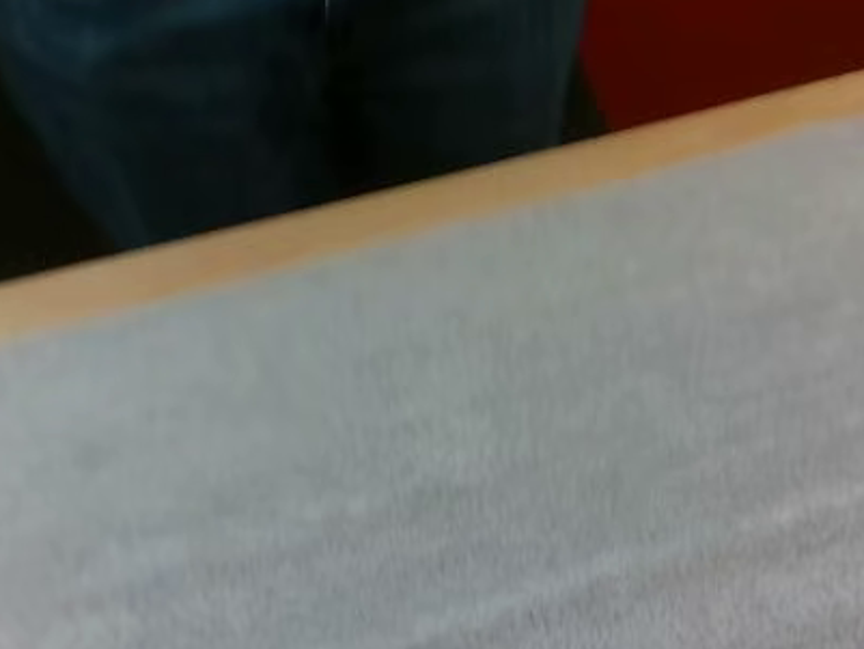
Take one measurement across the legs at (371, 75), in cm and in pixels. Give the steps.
Physical size: about 32.3 cm
Endpoints: (1, 75), (572, 75)
Apparent size = 572 - 1 = 571 px
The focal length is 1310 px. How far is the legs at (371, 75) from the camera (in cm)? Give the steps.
Depth = focal length * physical size / apparent size = 1310 * 32.3 / 571 = 74.1 cm
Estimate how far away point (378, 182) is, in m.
0.776
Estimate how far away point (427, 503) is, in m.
0.589
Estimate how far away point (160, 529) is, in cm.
57.9
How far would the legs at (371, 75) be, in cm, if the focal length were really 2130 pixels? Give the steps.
Depth = focal length * physical size / apparent size = 2130 * 32.3 / 571 = 120.5 cm
